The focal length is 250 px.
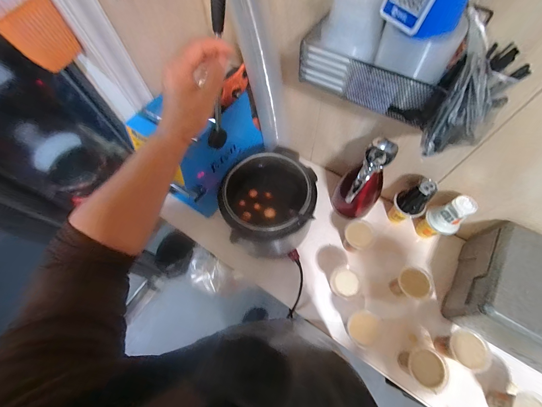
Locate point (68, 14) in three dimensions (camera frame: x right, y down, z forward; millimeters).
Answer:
(-370, -344, 453)

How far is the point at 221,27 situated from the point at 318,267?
683mm

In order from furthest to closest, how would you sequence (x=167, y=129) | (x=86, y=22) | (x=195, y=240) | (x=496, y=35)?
1. (x=195, y=240)
2. (x=86, y=22)
3. (x=496, y=35)
4. (x=167, y=129)

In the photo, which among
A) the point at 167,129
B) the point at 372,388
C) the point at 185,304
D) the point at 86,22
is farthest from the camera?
the point at 185,304

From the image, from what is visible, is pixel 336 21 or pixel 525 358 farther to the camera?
pixel 525 358

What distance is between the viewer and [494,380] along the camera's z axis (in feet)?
2.229

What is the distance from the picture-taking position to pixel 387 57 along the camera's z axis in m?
0.443

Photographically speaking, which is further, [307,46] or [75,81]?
[75,81]

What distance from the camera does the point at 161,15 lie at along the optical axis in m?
0.589

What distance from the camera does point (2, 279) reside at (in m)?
0.847

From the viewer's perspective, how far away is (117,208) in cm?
30.8

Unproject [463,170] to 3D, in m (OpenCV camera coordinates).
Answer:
(0.494, -0.085, 0.637)

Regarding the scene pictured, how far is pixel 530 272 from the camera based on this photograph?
0.645m

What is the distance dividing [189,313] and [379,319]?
1211 mm

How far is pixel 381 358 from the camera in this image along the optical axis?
713 mm

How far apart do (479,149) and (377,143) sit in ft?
0.730

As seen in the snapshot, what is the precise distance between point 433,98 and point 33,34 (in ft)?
2.365

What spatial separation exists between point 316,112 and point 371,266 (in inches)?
21.68

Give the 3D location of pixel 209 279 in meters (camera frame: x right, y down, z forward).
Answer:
(-0.240, 0.296, 0.972)

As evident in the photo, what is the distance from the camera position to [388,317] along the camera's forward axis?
0.758 meters

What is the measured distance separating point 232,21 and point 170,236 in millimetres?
1099

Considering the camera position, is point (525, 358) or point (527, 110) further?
point (525, 358)

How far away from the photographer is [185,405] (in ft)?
0.652
